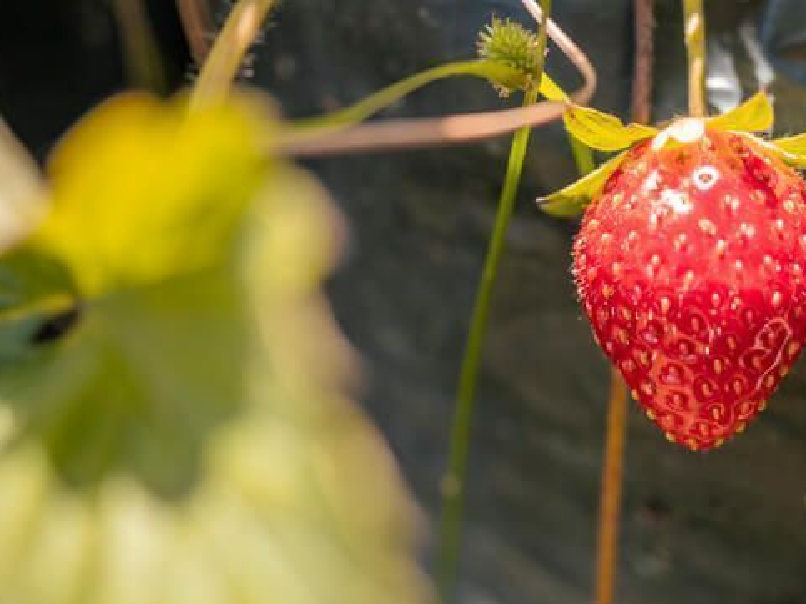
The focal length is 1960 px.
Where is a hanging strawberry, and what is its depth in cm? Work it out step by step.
Position in the image: (700, 261)
Opposite edges: (693, 120), (710, 447)
Apparent span = √((710 − 693)² + (447 − 120)²) = 327 px
True span ≈ 3.9 cm
Depth = focal length × true span ÷ apparent span = 1960 × 3.9 ÷ 327 = 23.4 cm
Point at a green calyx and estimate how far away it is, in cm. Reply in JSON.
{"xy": [681, 132], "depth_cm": 23.2}
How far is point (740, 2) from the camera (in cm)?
25.9
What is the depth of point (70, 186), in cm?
16.9
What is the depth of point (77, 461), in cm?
17.7
